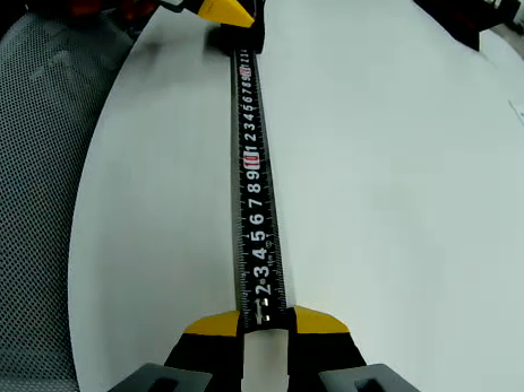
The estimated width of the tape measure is 2.2 centimetres.
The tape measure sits 11.8 centimetres from the camera.
